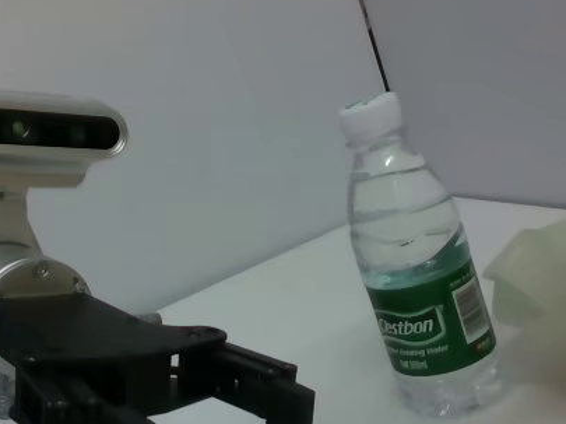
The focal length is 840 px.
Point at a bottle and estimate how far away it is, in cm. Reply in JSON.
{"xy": [408, 235], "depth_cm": 44.5}
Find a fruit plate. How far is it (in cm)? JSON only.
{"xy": [538, 276], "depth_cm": 51.4}
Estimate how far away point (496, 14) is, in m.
0.718
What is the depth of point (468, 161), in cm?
85.4
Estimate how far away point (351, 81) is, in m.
0.917
